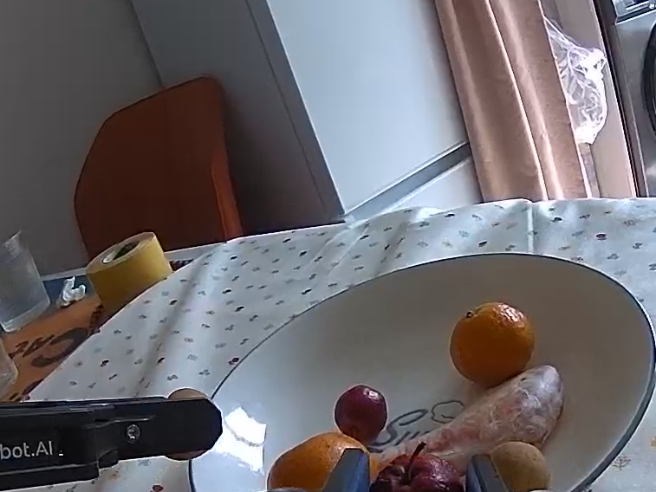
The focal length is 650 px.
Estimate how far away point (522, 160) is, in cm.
125.5
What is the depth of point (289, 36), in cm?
95.8
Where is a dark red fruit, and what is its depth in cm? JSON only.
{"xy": [361, 412], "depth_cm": 28.9}
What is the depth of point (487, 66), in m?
1.176
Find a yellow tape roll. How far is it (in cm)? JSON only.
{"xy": [135, 264], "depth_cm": 56.1}
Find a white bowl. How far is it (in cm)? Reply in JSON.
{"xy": [381, 334], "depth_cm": 34.8}
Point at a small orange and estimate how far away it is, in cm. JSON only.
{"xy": [491, 342], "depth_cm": 29.1}
